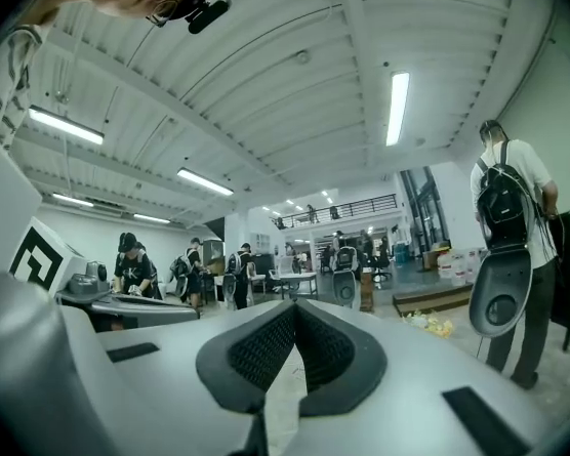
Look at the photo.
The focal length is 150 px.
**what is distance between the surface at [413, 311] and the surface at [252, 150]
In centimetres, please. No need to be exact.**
Roughly 352 centimetres in a straight line.

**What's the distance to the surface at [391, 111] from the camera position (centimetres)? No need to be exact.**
Somewhere near 122 centimetres.

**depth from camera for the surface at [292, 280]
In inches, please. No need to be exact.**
About 119 inches.

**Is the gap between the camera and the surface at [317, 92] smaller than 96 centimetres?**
no

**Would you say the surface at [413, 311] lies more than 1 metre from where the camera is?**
yes

